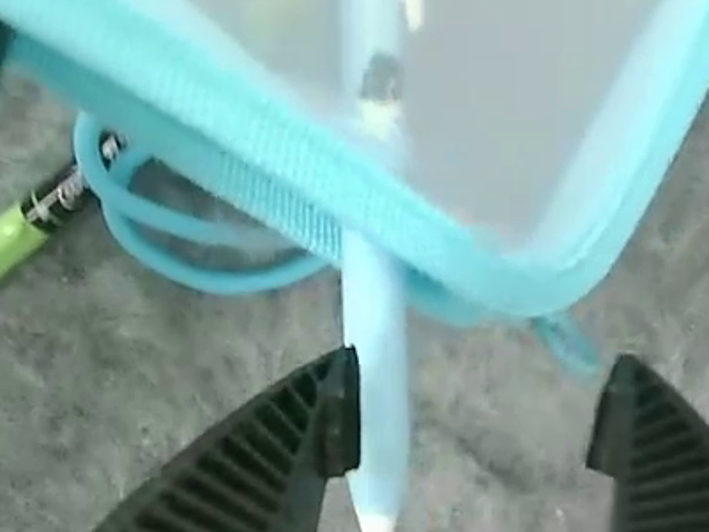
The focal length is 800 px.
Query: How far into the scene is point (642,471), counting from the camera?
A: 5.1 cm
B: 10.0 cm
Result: B: 10.0 cm
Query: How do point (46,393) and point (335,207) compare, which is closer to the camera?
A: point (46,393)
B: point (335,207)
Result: B: point (335,207)
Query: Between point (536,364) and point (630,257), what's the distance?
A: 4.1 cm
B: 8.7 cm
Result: A: 4.1 cm
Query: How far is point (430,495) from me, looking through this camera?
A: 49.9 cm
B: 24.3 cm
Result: B: 24.3 cm
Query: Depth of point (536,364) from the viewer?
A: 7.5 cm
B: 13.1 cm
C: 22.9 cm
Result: C: 22.9 cm
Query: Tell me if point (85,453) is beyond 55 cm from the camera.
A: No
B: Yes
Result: A: No
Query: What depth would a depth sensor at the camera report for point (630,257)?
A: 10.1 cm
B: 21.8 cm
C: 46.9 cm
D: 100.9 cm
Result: B: 21.8 cm
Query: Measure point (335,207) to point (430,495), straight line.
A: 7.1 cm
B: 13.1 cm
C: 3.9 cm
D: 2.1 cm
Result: B: 13.1 cm
